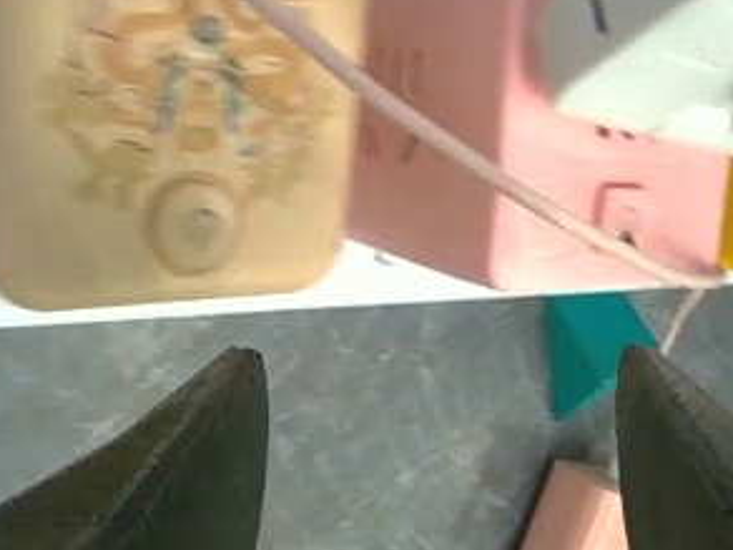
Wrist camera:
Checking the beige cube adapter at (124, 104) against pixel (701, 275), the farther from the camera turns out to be pixel (701, 275).
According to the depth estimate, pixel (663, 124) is 177 mm from the camera.
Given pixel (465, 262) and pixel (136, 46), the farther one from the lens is pixel (465, 262).
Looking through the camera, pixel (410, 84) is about 194 mm away.
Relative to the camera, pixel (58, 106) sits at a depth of 144 mm.
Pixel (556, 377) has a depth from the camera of 343 mm.
